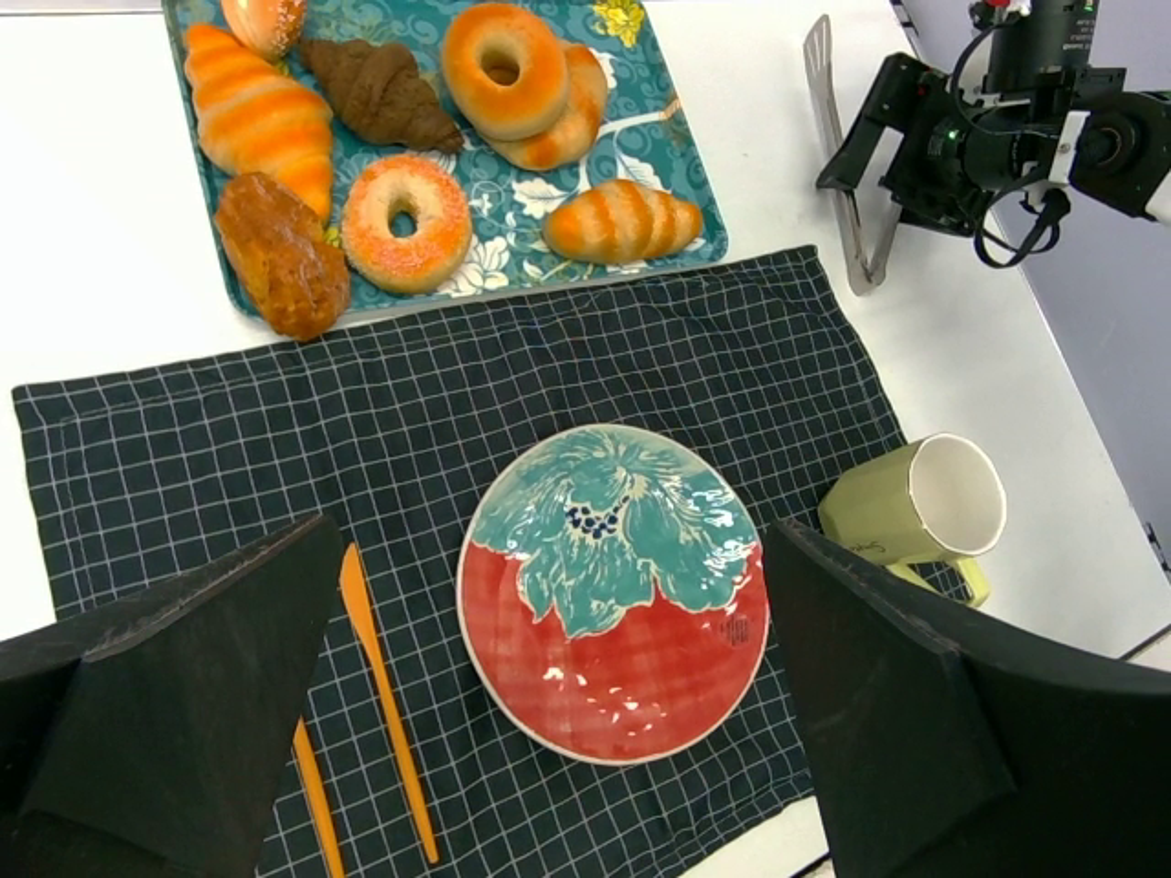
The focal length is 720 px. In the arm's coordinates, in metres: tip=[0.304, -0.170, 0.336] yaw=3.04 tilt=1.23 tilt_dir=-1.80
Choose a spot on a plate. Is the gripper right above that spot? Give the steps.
Plate: at (612, 599)
Spot straight below the gripper: (388, 632)
Offset right in the picture: about 0.141 m
Offset up in the picture: about 0.025 m
Picture right, in the arm's axes = (cos(yaw), sin(yaw)) = (cos(3.04), sin(3.04)) = (-0.995, 0.101)
Picture up, in the arm's axes = (-sin(yaw), cos(yaw)) = (-0.101, -0.995)
Move = offset right * picture right + offset up * picture up = 0.141 * (-0.995, 0.101) + 0.025 * (-0.101, -0.995) = (-0.143, -0.011) m
Goal = tip + move = (0.304, -0.170) + (-0.143, -0.011) = (0.161, -0.181) m
Length of the move = sqrt((-0.143)^2 + (-0.011)^2) = 0.143 m
Lined up (within 0.02 m)? 0.143 >= 0.02, so no
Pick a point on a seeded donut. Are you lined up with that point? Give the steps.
Seeded donut: at (399, 183)
Spot straight below the gripper: (388, 632)
Offset right in the picture: about -0.023 m
Offset up in the picture: about 0.285 m
Picture right, in the arm's axes = (cos(yaw), sin(yaw)) = (cos(3.04), sin(3.04)) = (-0.995, 0.101)
Picture up, in the arm's axes = (-sin(yaw), cos(yaw)) = (-0.101, -0.995)
Move = offset right * picture right + offset up * picture up = -0.023 * (-0.995, 0.101) + 0.285 * (-0.101, -0.995) = (-0.006, -0.286) m
Goal = tip + move = (0.304, -0.170) + (-0.006, -0.286) = (0.298, -0.456) m
Length of the move = sqrt((-0.006)^2 + (-0.286)^2) = 0.286 m
Lined up (within 0.02 m)? 0.286 >= 0.02, so no
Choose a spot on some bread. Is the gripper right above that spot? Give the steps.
Bread: at (619, 220)
Spot straight below the gripper: (388, 632)
Offset right in the picture: about 0.133 m
Offset up in the picture: about 0.292 m
Picture right, in the arm's axes = (cos(yaw), sin(yaw)) = (cos(3.04), sin(3.04)) = (-0.995, 0.101)
Picture up, in the arm's axes = (-sin(yaw), cos(yaw)) = (-0.101, -0.995)
Move = offset right * picture right + offset up * picture up = 0.133 * (-0.995, 0.101) + 0.292 * (-0.101, -0.995) = (-0.162, -0.277) m
Goal = tip + move = (0.304, -0.170) + (-0.162, -0.277) = (0.142, -0.447) m
Length of the move = sqrt((-0.162)^2 + (-0.277)^2) = 0.321 m
Lined up (within 0.02 m)? 0.321 >= 0.02, so no
